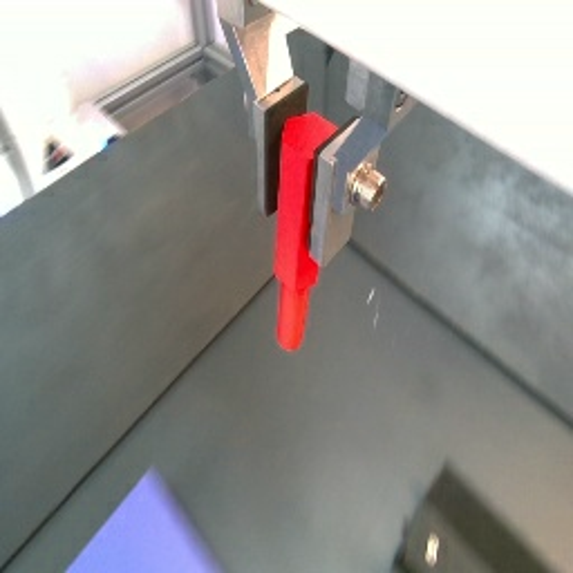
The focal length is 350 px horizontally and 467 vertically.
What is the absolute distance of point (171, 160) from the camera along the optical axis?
1.374 ft

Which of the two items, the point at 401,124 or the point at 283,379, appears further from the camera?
the point at 401,124

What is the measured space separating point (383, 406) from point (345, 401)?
0.045 m

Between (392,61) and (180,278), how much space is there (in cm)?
38.4

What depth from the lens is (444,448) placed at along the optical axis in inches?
15.36

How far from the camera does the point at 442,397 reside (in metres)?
0.419

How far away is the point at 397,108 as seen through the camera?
0.098 m

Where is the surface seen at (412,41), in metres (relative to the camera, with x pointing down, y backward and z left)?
(-0.036, -0.067, -0.026)

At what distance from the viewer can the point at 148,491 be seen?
1.042ft

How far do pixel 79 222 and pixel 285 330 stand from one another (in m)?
0.285

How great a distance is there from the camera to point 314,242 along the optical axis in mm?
139

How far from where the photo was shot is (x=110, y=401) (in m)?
0.384

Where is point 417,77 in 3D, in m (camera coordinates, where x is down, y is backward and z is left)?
(-0.032, -0.069, -0.027)

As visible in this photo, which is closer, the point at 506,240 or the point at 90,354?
the point at 90,354

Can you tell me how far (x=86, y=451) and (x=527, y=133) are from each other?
426mm

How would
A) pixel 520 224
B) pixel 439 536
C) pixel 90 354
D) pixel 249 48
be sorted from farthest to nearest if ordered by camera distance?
pixel 520 224 → pixel 90 354 → pixel 439 536 → pixel 249 48

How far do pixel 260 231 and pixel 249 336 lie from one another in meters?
0.112

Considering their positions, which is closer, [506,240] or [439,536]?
[439,536]

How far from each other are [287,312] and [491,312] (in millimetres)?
363

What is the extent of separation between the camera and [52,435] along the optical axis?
13.96 inches

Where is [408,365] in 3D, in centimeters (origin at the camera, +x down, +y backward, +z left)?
(7.3, -44.0, -16.2)

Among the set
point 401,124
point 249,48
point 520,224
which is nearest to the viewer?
point 249,48

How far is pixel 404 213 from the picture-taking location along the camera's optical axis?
490mm
